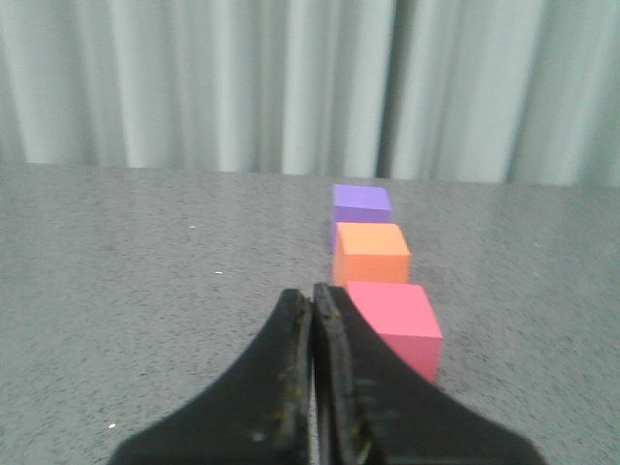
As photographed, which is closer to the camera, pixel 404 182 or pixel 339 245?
pixel 339 245

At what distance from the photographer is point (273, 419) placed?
0.207ft

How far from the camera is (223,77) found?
2.173 feet

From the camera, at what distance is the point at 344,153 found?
749 millimetres

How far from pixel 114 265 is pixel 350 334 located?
440 millimetres

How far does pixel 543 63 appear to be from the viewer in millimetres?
728

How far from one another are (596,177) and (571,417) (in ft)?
1.923

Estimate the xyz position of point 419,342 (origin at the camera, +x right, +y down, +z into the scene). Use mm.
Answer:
(74, 90, 325)

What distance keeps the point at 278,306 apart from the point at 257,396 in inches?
1.57

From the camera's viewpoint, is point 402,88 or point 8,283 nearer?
point 8,283

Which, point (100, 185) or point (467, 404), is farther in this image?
point (100, 185)

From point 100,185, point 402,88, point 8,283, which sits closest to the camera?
point 8,283

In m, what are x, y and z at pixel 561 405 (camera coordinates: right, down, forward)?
(0.186, 0.144, 0.356)

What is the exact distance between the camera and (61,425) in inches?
12.27

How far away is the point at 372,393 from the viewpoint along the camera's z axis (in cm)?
7.1

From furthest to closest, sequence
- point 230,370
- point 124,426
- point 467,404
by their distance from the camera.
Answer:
point 467,404, point 124,426, point 230,370

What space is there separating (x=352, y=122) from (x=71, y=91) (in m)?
0.406

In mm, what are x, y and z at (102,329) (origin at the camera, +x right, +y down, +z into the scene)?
(-172, 98, 395)

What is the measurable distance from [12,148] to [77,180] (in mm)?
134

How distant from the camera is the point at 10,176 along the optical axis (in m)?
0.656

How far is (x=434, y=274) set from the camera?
50.6 centimetres

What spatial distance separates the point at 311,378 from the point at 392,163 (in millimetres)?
674

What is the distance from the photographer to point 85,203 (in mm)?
599
